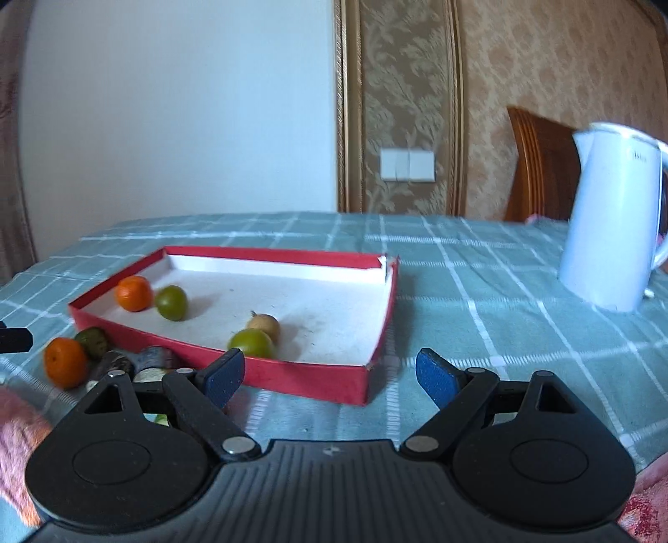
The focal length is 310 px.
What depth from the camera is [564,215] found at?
36.01 inches

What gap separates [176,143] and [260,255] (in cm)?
71.0

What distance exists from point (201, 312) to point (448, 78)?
94.2 cm

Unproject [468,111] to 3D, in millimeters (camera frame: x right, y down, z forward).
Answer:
(453, -551, 852)

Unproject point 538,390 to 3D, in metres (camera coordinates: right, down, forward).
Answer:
(0.060, 0.032, 0.071)

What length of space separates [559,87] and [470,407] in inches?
57.18

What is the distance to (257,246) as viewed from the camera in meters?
0.49

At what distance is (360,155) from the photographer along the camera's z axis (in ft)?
2.71

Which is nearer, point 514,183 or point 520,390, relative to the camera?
point 520,390

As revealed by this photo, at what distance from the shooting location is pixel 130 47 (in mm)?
648

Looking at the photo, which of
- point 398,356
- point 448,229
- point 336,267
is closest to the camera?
point 398,356

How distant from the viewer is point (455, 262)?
413 millimetres

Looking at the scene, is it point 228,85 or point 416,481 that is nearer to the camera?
point 416,481

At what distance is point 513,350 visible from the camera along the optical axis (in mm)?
234

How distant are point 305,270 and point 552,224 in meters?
0.94

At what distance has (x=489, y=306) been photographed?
0.30 meters

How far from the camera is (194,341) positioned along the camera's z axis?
25.5 cm

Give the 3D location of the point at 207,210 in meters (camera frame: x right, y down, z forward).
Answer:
(-0.392, -0.215, 0.915)

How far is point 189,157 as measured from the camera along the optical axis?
841 millimetres

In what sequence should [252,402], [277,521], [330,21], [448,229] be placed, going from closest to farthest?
[277,521]
[252,402]
[448,229]
[330,21]

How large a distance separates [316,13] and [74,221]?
109.0cm

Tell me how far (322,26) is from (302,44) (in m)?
0.09

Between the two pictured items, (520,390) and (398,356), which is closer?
(520,390)
